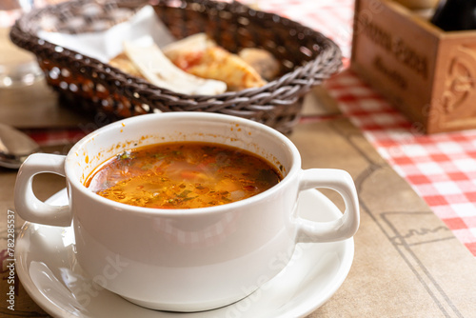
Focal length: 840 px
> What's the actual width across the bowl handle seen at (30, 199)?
2.5 cm
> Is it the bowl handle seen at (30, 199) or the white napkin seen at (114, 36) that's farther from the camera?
the white napkin
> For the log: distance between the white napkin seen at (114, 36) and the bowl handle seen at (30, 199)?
31.3 cm
